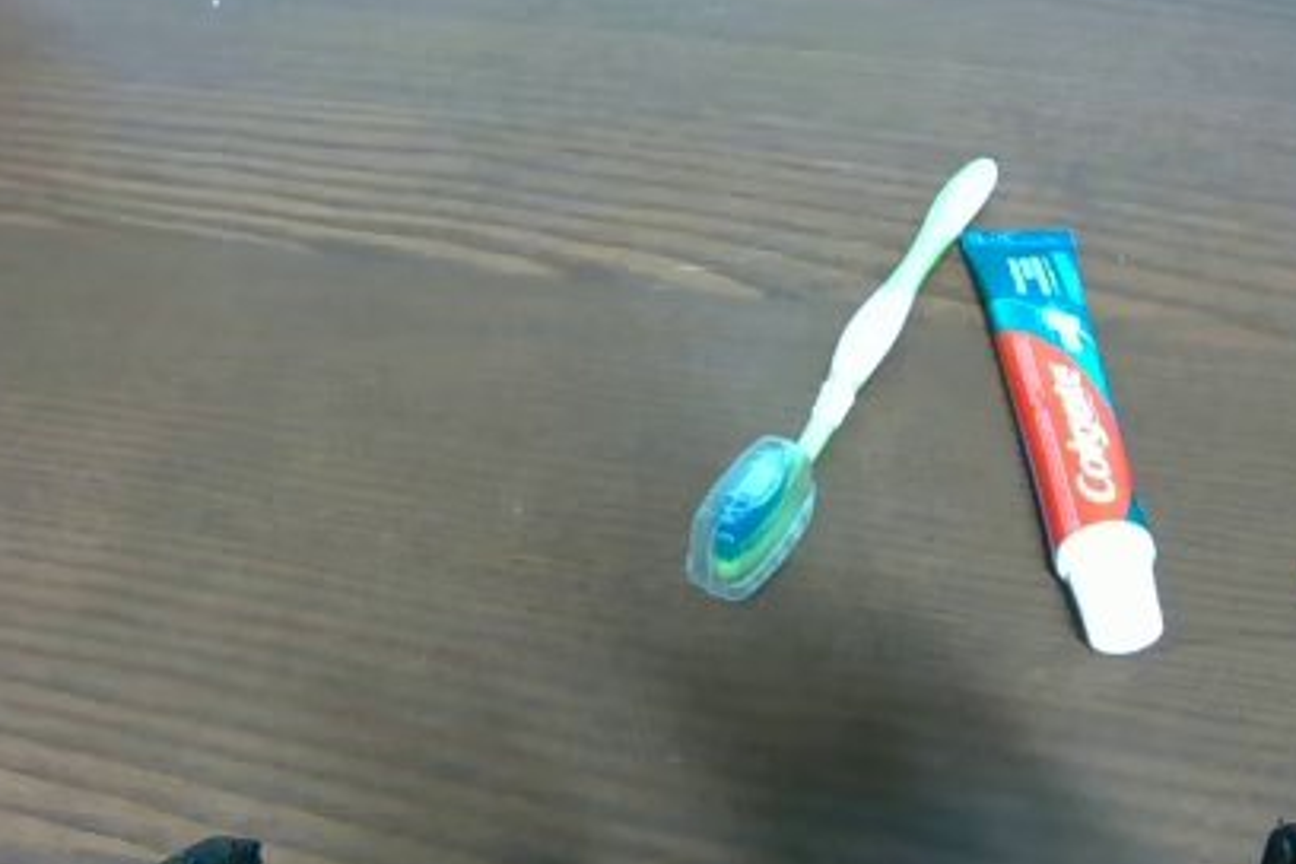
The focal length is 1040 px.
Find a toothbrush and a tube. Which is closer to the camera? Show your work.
Toothbrush: pixel (754, 516), depth ≈ 23.4 cm
Tube: pixel (1024, 262), depth ≈ 30.0 cm
Comparison: 23.4 < 30.0
Closer to the camera: toothbrush
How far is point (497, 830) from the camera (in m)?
0.208
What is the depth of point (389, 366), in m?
0.284
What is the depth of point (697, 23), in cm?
39.6
